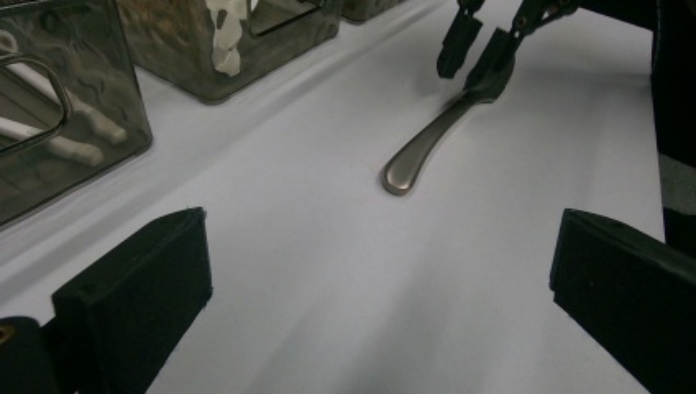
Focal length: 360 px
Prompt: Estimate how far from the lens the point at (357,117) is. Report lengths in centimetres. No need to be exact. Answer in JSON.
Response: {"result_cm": 23}

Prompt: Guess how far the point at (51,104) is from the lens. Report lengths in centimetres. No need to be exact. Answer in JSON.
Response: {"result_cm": 19}

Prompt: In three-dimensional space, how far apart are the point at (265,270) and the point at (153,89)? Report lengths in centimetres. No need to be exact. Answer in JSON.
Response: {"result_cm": 15}

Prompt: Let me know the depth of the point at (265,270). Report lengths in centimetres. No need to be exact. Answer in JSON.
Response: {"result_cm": 15}

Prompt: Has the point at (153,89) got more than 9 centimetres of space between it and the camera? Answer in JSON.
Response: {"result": true}

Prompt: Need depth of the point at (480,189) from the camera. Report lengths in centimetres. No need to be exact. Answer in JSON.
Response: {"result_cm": 21}

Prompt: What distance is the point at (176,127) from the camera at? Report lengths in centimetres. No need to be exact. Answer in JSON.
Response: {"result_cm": 20}

